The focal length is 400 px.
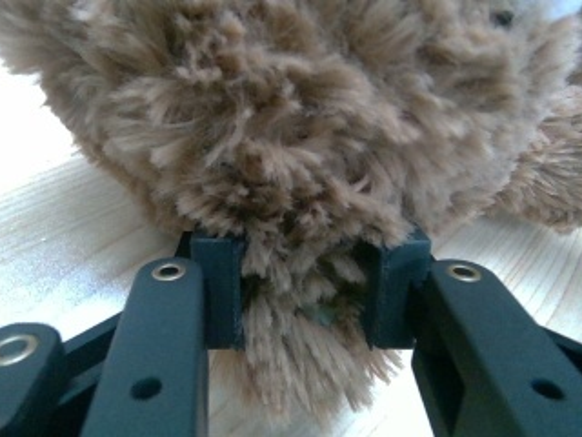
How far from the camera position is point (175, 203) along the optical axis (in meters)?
0.080

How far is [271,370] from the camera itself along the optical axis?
0.286 ft

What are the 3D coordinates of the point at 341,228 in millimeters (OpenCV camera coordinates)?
(10, 2, 78)

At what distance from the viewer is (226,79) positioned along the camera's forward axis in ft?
0.220

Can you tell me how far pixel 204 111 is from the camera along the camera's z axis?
0.232ft

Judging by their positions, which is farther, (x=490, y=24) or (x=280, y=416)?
(x=280, y=416)

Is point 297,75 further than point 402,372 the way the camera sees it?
No

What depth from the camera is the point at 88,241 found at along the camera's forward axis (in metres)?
0.128

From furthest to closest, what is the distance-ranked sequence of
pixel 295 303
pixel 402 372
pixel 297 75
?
pixel 402 372
pixel 295 303
pixel 297 75

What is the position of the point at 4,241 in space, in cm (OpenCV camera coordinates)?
(-9.2, 0.7, 12.1)

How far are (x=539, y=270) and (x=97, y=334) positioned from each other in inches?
6.99

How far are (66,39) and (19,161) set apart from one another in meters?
0.089

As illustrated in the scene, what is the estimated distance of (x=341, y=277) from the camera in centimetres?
8.7

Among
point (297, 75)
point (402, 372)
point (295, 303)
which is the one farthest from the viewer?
point (402, 372)

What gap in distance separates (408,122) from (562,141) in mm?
112

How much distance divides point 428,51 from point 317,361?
6.7 centimetres

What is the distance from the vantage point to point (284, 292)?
3.34 inches

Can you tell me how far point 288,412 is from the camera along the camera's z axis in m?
0.090

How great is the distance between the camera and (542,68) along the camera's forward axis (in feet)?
0.245

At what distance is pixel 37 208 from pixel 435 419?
132 mm

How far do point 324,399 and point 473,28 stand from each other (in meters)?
0.081

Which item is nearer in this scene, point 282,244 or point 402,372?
point 282,244

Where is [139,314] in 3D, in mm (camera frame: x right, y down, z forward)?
(-25, 16, 63)
